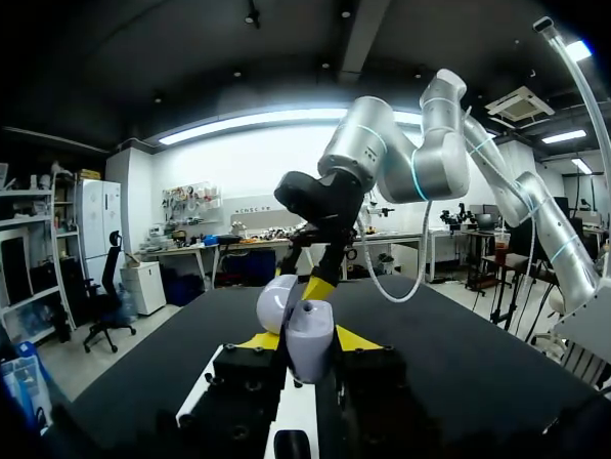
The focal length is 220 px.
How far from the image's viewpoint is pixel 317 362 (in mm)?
93

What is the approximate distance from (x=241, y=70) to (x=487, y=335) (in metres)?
3.496

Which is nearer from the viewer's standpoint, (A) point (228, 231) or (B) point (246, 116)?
(B) point (246, 116)

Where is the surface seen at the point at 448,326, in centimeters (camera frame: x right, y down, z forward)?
(26.7, 17.6, 30.8)

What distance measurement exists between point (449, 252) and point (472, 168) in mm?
1668

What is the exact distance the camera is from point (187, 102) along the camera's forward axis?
2621 millimetres

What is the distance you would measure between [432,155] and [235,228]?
2.975 m

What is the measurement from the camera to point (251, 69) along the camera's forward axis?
2.393m

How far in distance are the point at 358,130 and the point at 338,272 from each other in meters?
0.222

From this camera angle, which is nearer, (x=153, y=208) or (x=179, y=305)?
(x=179, y=305)

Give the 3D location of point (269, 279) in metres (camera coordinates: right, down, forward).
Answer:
(-0.477, 0.651, 2.780)

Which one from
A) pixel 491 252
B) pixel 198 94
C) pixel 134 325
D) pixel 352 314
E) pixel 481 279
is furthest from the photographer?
pixel 198 94

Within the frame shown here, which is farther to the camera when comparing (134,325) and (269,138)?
(269,138)

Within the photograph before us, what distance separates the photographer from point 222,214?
3096 mm

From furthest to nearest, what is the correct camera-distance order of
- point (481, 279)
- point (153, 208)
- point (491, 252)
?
1. point (153, 208)
2. point (491, 252)
3. point (481, 279)

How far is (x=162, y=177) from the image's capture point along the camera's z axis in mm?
3142

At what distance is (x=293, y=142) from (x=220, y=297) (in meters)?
2.968

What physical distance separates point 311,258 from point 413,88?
3.199m

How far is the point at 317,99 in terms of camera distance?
2721 mm

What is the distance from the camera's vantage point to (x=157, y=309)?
2.193 m

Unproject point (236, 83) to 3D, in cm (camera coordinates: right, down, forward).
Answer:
(-104.2, -222.1, 260.4)

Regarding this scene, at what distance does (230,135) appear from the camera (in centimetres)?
314.2

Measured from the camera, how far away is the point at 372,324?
37.7 centimetres
